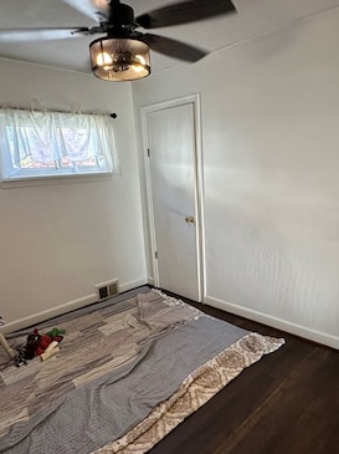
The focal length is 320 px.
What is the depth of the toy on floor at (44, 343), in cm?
249.8
